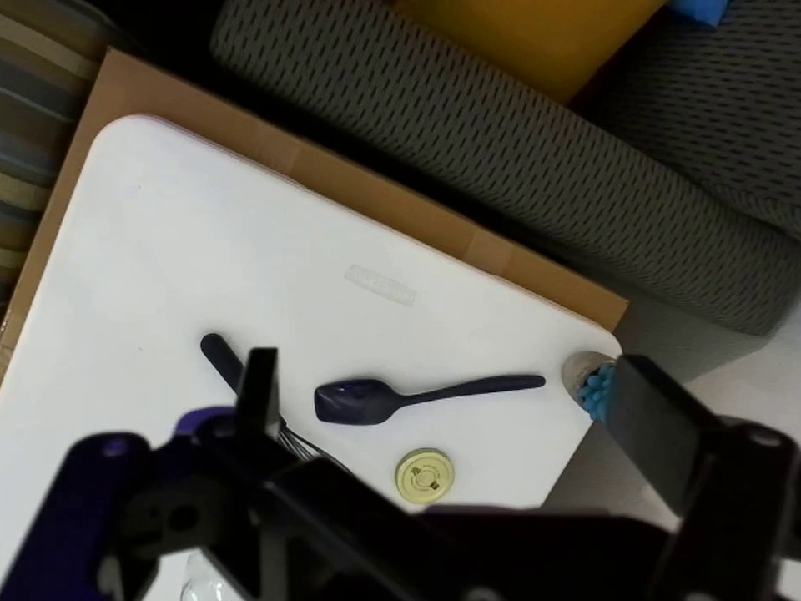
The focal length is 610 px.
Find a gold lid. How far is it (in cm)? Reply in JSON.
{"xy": [426, 470], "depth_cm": 67.9}
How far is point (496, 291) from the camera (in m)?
0.642
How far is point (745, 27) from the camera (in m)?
0.706
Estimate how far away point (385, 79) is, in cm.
62.4
